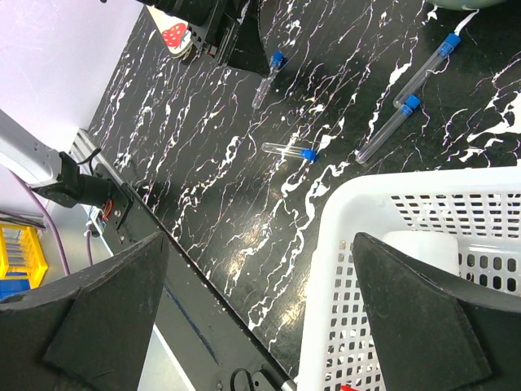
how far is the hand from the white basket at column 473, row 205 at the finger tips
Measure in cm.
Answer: approximately 17 cm
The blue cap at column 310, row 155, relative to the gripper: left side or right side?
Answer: right
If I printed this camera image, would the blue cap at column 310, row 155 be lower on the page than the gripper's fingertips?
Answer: no
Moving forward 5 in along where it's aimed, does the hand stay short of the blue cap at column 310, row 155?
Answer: yes
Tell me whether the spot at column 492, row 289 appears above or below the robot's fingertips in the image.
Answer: below
